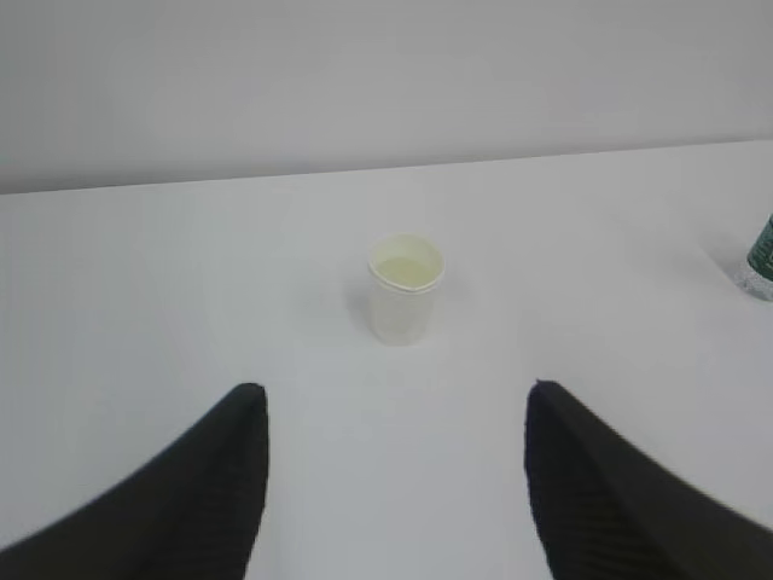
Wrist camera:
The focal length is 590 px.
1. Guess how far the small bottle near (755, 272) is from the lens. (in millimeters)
Estimated at 610 mm.
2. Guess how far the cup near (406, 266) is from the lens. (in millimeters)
Estimated at 550 mm.
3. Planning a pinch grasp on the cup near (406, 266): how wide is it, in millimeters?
Something like 57 mm.
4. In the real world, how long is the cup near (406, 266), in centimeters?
It's about 10.2 cm long.
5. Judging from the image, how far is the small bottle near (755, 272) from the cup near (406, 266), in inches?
About 14.2 in, straight-line.
